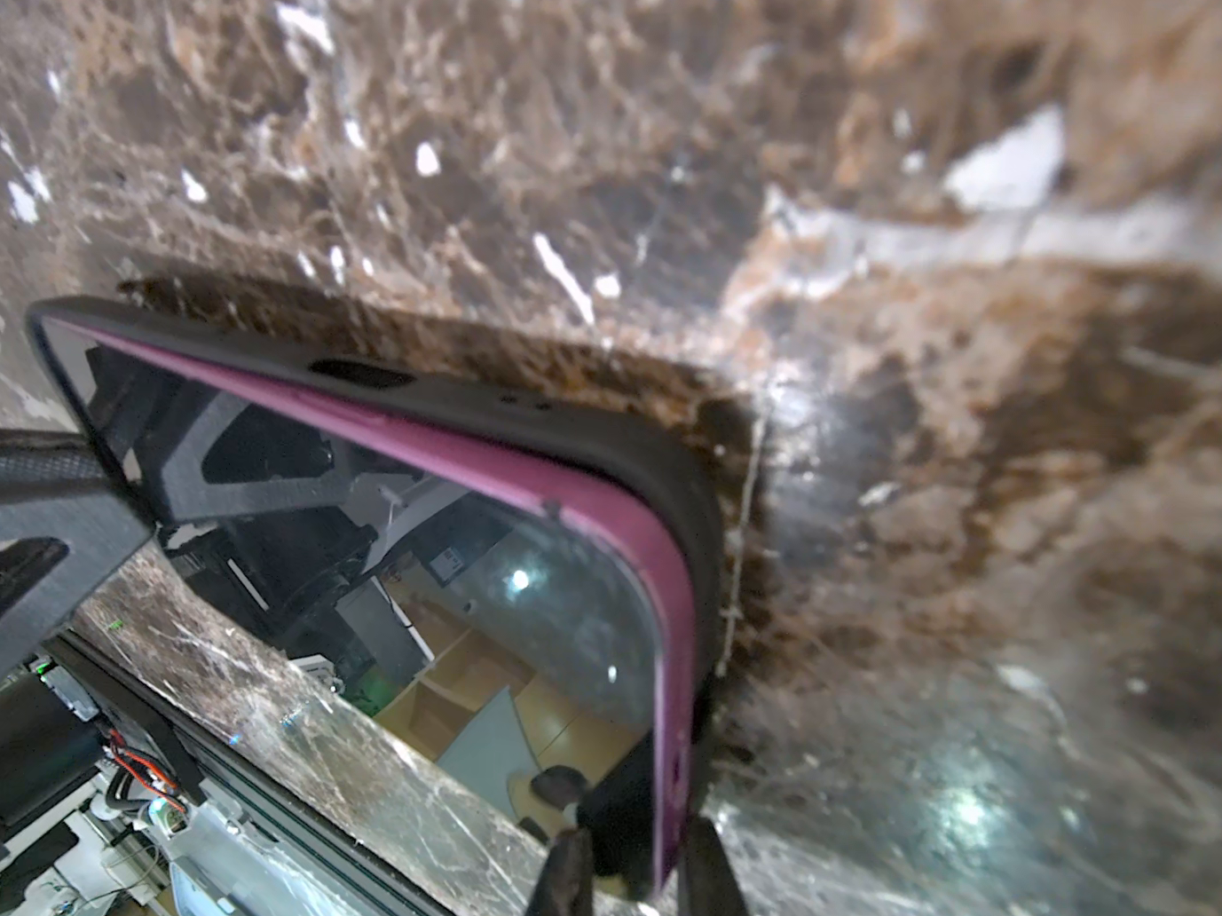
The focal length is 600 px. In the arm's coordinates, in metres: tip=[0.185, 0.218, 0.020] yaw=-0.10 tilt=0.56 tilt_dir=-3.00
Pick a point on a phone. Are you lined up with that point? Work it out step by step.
Phone: pixel (467, 600)
Spot straight below the gripper: (629, 853)
Error right in the picture ≈ -0.031 m
Error up in the picture ≈ 0.032 m
Picture right, in the arm's axes = (cos(yaw), sin(yaw)) = (cos(-0.10), sin(-0.10)) = (0.995, -0.100)
Picture up, in the arm's axes = (-sin(yaw), cos(yaw)) = (0.100, 0.995)
Move = error right × picture right + error up × picture up = -0.031 × (0.995, -0.100) + 0.032 × (0.100, 0.995) = (-0.028, 0.035) m
Target = tip + move = (0.185, 0.218) + (-0.028, 0.035) = (0.157, 0.253) m
Distance to move = √((-0.028)² + 0.035²) = 0.045 m
Lined up (within 0.02 m)? 0.045 ≥ 0.02, so no
